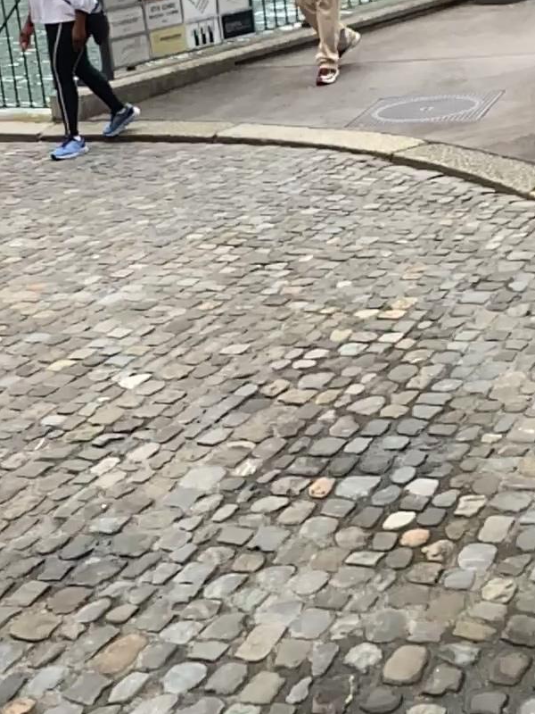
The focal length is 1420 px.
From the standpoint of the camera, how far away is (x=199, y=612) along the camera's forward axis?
10.3ft

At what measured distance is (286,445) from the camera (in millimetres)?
3968

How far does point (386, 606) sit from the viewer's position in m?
3.09

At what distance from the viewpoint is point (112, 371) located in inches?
184

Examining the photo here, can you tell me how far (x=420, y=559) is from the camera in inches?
129
